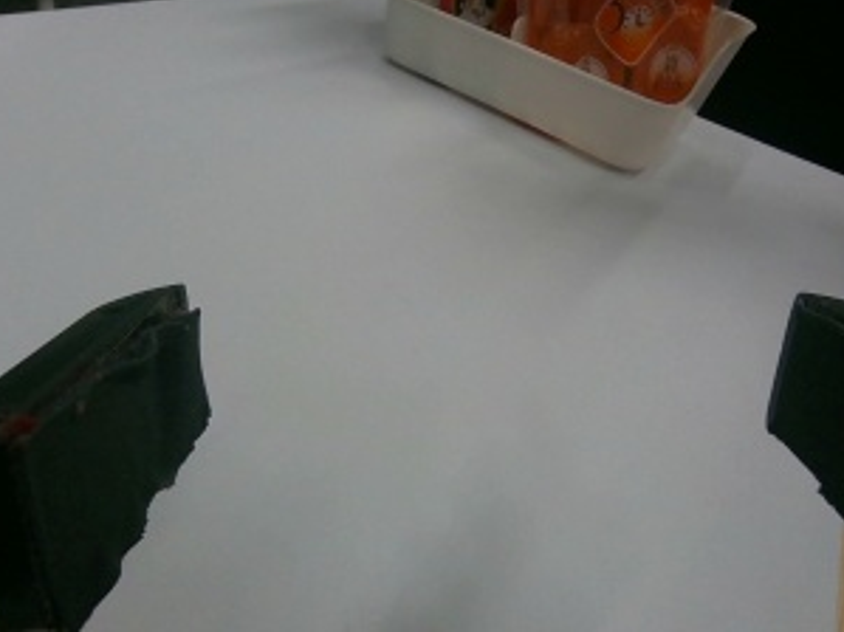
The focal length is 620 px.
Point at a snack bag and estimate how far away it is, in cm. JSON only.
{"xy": [619, 4], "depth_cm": 37.0}
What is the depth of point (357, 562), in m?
0.163
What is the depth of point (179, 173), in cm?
28.3
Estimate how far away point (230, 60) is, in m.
0.394
